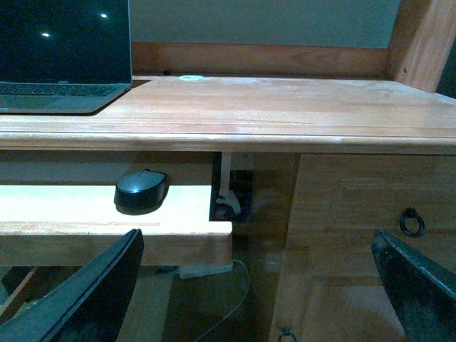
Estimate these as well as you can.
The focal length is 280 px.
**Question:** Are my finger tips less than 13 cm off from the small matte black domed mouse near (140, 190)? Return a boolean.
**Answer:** false

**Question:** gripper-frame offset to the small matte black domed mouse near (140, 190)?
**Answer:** 11.7 cm left / 12.1 cm down / 21.4 cm forward

